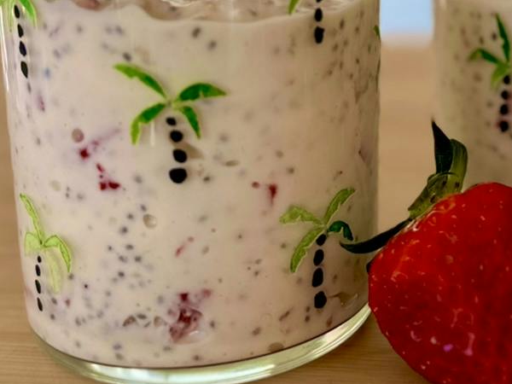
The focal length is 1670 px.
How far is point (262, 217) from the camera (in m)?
0.321
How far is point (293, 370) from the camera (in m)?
0.334
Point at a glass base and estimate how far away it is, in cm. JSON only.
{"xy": [216, 369], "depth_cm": 32.6}
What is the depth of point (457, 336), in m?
0.307
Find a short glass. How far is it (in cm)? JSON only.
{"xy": [189, 124], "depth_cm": 31.2}
